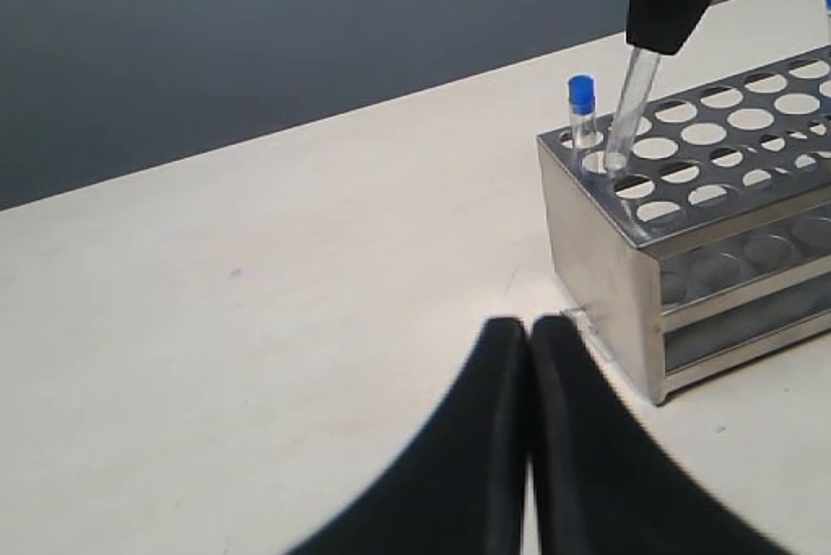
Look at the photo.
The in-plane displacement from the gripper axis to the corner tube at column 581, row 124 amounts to 3 cm to the right and 5 cm down.
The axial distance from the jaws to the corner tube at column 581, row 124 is 27 cm.
